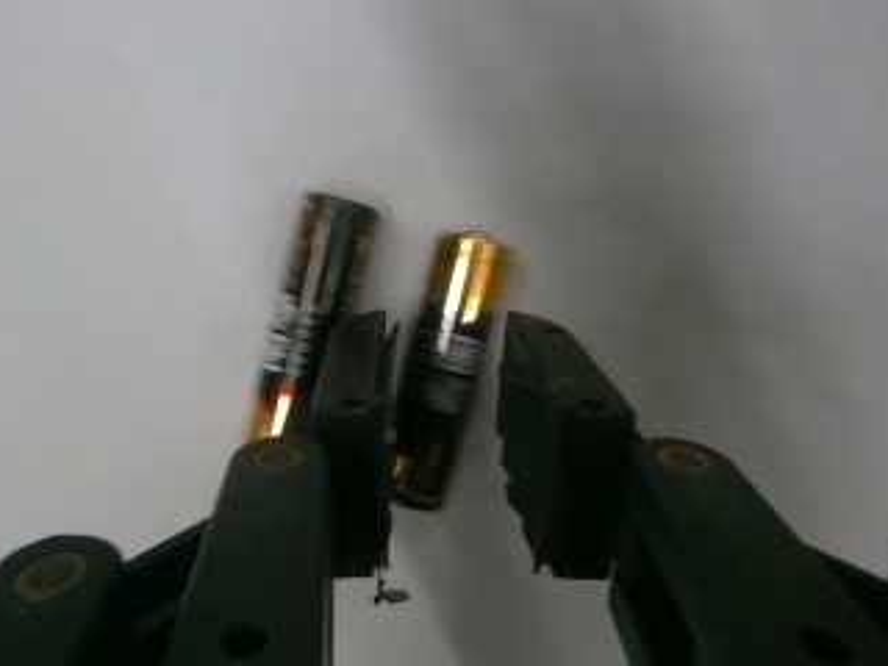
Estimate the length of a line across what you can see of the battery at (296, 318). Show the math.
Real span ≈ 1.1 cm
Edges: (272, 312), (331, 328)
Apparent span = √((331 − 272)² + (328 − 312)²) = 61 px
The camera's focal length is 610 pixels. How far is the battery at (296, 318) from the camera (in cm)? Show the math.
Distance from the camera = focal length × real span ÷ apparent span = 610 × 1.1 ÷ 61 = 11.0 cm
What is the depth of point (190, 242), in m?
0.115
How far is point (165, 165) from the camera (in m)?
0.114
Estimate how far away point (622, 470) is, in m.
0.072
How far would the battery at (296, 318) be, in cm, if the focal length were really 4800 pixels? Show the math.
Distance from the camera = focal length × real span ÷ apparent span = 4800 × 1.1 ÷ 61 = 86.6 cm
